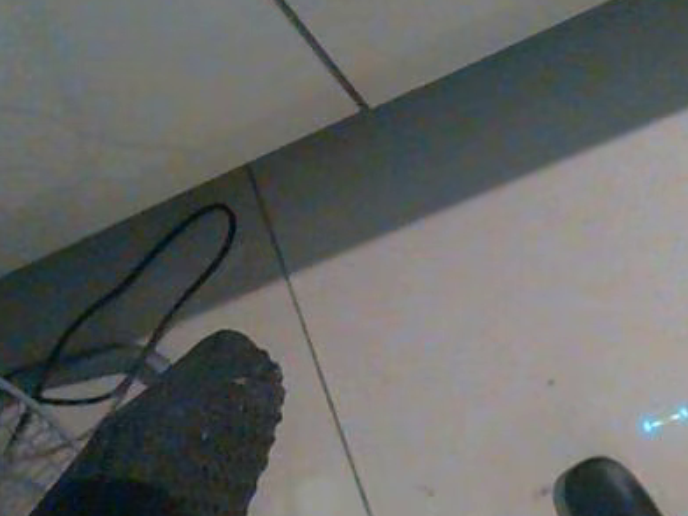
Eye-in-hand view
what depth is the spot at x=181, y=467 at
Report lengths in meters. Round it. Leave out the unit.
0.07
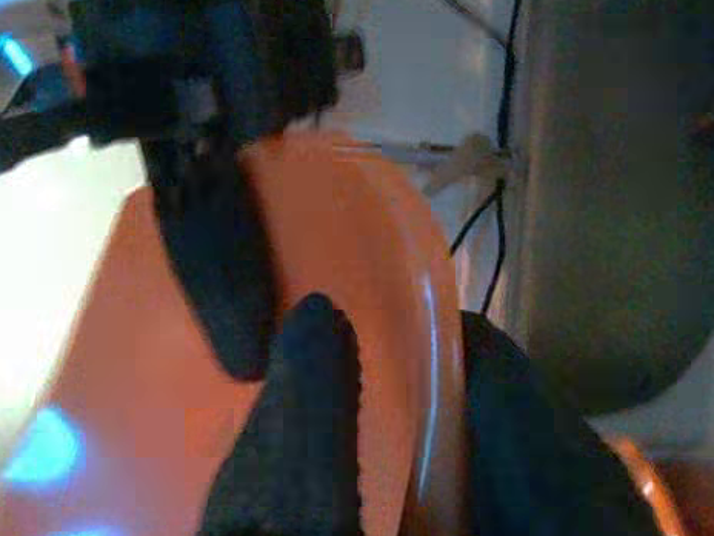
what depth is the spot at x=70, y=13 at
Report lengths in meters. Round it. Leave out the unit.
0.14
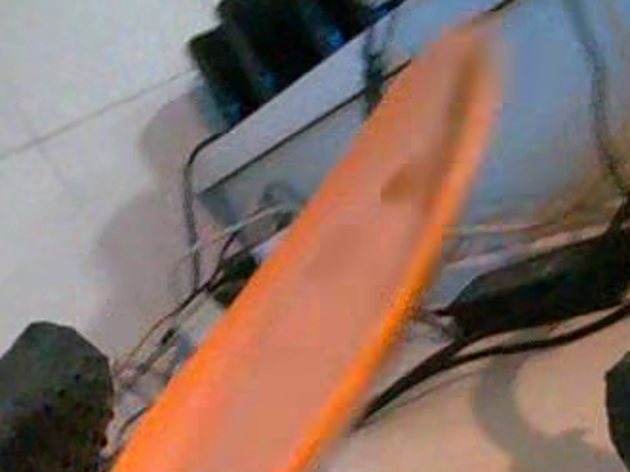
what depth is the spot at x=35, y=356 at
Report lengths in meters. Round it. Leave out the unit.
0.09
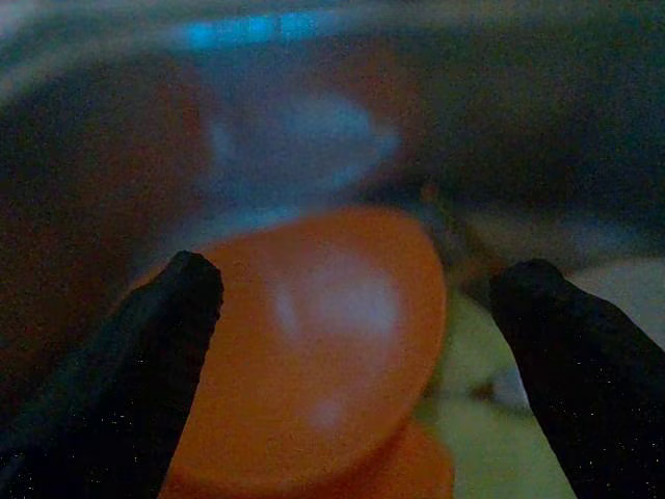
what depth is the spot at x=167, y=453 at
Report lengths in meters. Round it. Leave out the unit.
0.07
